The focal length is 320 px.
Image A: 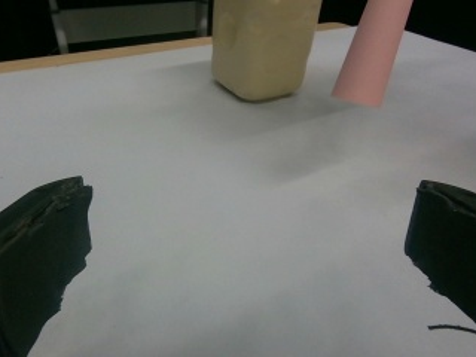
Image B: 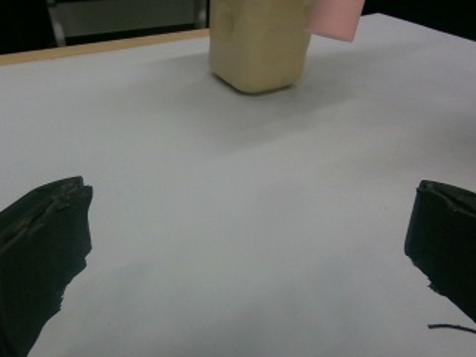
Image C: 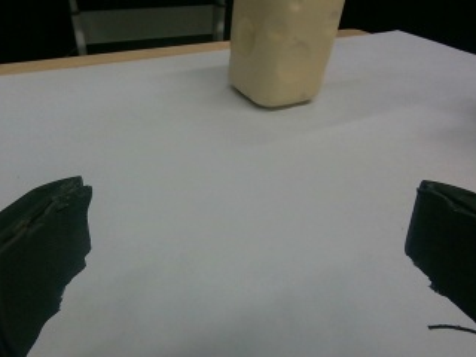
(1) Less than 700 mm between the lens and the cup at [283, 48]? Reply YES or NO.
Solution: YES
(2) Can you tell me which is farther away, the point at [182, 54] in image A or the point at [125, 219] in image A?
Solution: The point at [182, 54] in image A
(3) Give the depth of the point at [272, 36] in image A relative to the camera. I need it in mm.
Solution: 290 mm
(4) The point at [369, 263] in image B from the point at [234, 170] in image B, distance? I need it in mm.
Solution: 106 mm
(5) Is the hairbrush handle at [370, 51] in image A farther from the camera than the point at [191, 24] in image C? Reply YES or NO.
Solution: NO
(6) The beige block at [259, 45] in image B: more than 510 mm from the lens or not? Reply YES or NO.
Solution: NO
